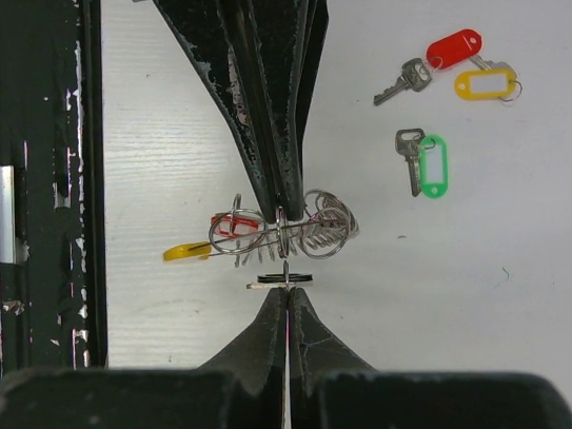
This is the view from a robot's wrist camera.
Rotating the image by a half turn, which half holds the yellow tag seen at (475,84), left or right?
Left

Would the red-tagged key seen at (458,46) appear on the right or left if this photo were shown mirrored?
Left

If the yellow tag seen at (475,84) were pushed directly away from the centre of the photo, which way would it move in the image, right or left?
Right

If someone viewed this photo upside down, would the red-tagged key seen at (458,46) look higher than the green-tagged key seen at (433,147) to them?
No

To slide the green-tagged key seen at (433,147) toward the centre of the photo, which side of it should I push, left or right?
Right

